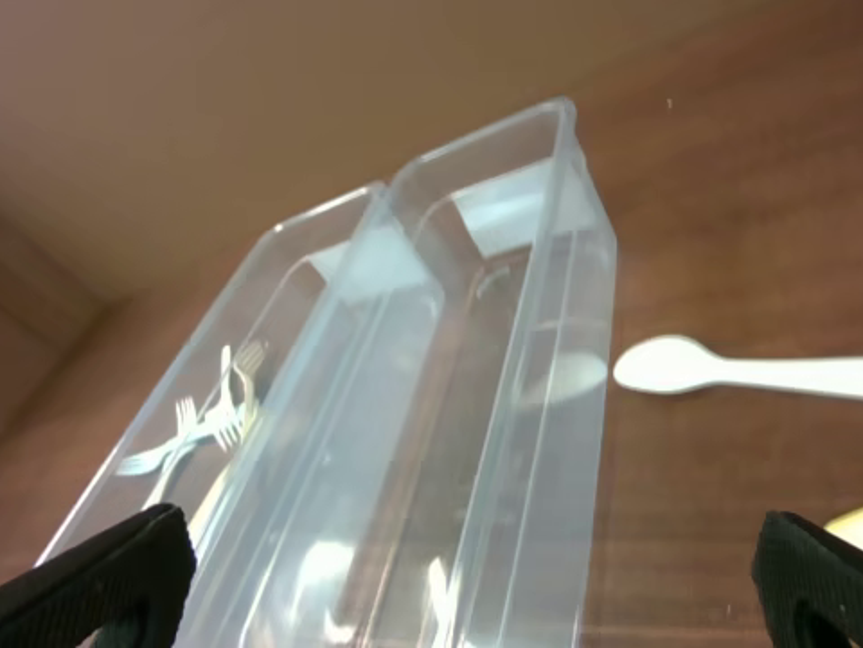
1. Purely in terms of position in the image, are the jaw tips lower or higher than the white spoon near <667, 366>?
Lower
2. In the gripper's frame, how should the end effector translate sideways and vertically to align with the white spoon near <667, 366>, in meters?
0.10 to the right; 0.07 down
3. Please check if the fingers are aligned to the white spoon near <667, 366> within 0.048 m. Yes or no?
No
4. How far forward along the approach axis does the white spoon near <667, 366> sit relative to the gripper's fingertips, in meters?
0.18
